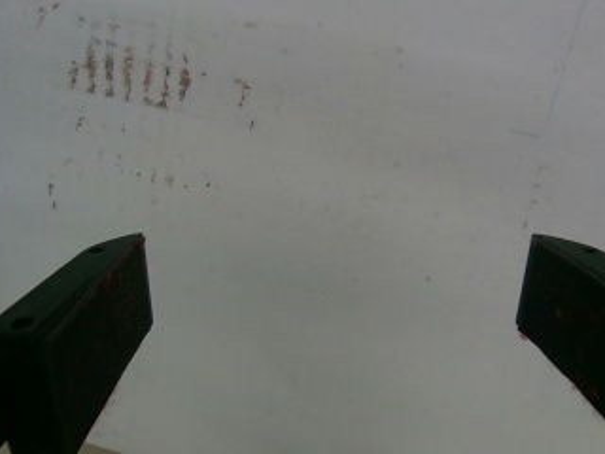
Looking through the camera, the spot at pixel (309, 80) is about 21 centimeters away.
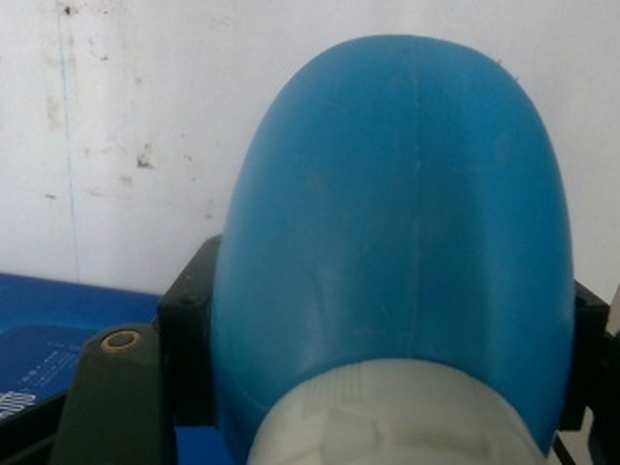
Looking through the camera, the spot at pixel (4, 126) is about 22 centimeters away.
